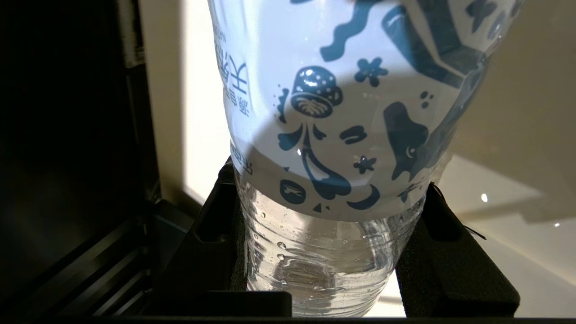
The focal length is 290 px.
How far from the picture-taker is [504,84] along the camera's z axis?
0.115 meters

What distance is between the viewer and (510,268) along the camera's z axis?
158mm

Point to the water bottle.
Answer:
[342,134]
